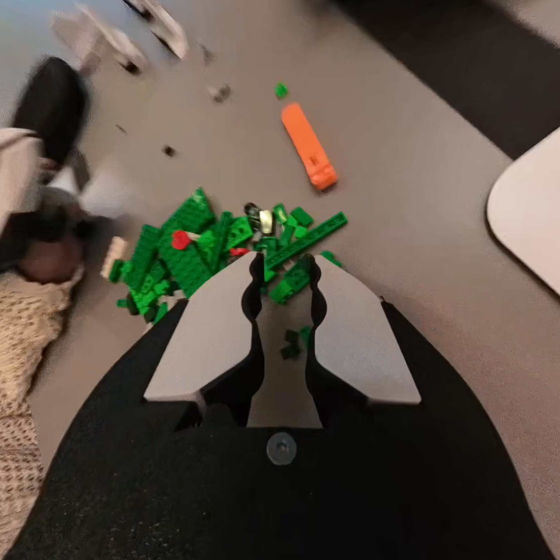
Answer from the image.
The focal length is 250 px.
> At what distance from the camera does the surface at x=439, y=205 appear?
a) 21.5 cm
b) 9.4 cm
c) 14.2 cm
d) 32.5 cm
c)
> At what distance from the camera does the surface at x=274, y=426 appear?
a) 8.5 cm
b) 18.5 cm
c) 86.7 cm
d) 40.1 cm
b)
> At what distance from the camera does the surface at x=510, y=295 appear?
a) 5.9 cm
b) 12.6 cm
b)
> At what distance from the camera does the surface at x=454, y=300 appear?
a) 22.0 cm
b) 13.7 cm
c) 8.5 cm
b)
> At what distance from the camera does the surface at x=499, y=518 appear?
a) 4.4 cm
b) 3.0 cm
a)
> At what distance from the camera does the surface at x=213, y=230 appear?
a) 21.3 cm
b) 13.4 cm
a)
